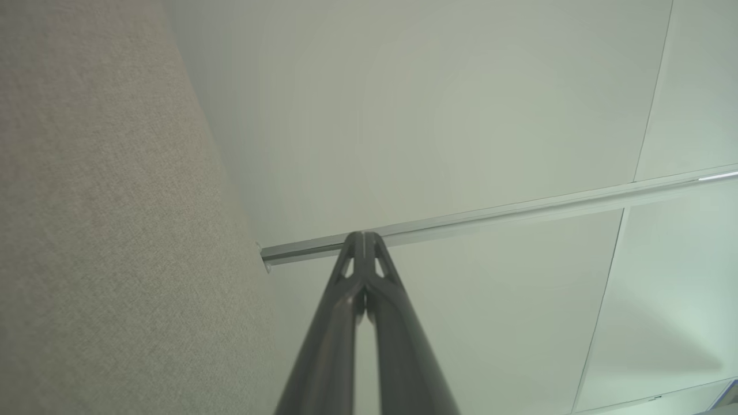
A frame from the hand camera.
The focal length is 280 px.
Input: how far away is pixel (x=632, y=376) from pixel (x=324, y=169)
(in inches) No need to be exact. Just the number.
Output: 54
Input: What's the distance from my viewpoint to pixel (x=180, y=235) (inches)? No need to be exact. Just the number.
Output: 9
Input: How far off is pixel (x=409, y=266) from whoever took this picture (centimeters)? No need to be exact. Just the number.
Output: 80
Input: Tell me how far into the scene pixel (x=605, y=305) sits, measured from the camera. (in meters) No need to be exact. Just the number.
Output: 0.89
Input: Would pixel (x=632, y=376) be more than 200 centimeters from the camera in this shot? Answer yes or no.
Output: No.
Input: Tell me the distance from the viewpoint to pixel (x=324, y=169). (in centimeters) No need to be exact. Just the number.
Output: 66
